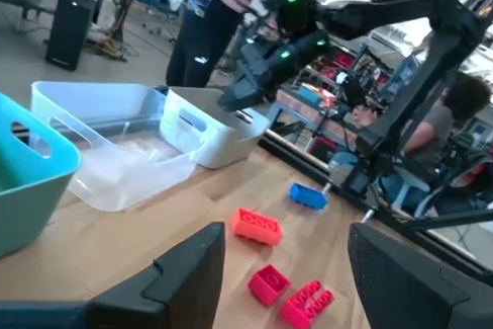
* **TCP delta to the red block at (268, 284):** 5 millimetres left; 152 millimetres down; 176 millimetres forward
* **remaining stroke from fingertips to the orange block at (257, 226):** 274 millimetres
* **the orange block at (257, 226) lateral offset from jaws:** 18 millimetres left
